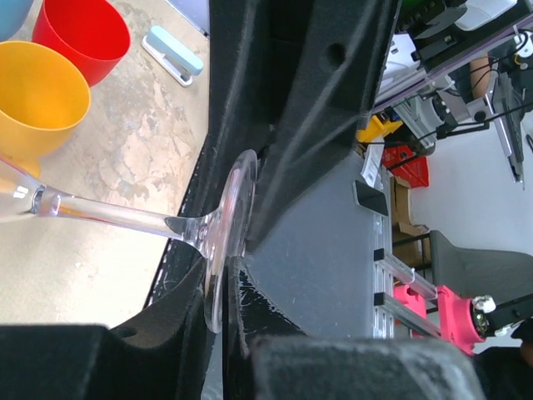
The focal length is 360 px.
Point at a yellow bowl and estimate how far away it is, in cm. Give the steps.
Pixel: (32, 91)
Edges: (26, 158), (37, 44)
Size in the image = √((37 - 26)² + (158 - 44)²) = 115 px
True size ≈ 9.9 cm
Depth = focal length × true size / size in the image = 360 × 9.9 / 115 = 31.0 cm
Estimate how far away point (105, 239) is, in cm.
45.6
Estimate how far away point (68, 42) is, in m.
0.387
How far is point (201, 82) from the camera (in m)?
0.672
